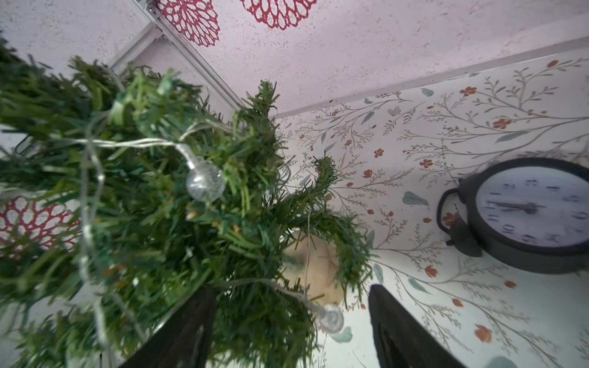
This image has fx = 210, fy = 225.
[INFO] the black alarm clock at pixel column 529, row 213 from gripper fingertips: 221 mm.
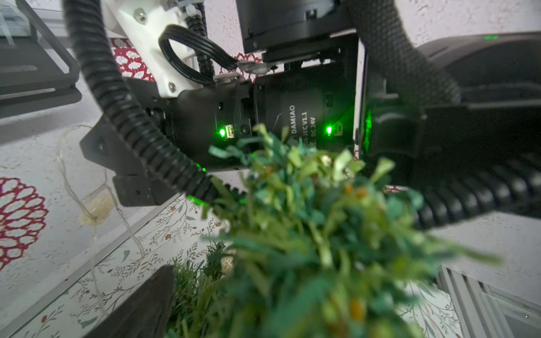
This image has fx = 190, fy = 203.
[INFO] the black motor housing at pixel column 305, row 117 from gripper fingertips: 76 mm.
